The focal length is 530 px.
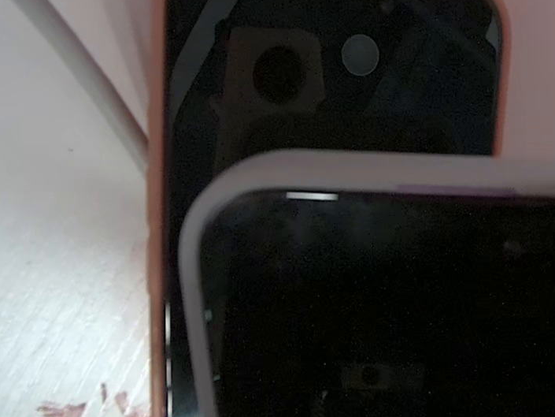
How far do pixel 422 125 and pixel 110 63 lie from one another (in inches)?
2.72

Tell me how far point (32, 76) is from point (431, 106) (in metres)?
0.085

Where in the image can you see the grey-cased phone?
[448,385]

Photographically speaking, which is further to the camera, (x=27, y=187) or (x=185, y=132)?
(x=27, y=187)

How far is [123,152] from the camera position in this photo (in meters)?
0.136

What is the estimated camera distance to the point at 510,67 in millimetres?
122

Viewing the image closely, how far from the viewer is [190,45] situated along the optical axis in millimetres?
113

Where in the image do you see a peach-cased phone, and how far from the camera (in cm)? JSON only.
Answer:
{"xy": [326, 56], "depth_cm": 11.3}

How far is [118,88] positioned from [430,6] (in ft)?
0.232

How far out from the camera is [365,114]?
115 mm

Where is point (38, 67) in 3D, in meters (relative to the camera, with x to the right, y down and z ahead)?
(-0.047, -0.029, 0.133)

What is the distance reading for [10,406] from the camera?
0.150 meters

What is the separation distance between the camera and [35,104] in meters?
0.135

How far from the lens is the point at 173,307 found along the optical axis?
12.4 centimetres

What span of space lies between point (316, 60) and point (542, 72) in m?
0.058

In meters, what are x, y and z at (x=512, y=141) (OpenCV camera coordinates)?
(0.060, -0.016, 0.125)

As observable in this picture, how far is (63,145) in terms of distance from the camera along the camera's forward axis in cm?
13.6
